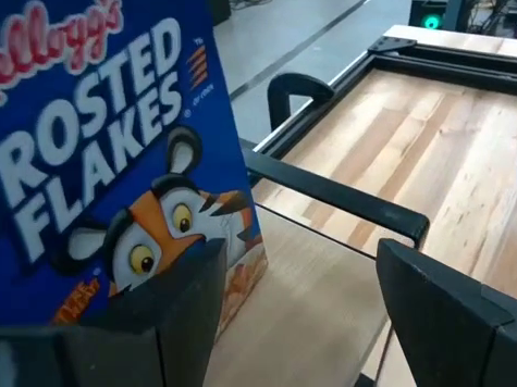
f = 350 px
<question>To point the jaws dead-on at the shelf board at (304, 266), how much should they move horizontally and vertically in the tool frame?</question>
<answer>right: 0.002 m / down: 0.023 m</answer>
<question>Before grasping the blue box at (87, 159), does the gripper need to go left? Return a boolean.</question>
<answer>true</answer>
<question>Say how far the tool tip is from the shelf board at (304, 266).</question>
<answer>0.038 m</answer>
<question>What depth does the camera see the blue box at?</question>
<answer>0.065 m</answer>
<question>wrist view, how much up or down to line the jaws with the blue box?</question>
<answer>up: 0.039 m</answer>
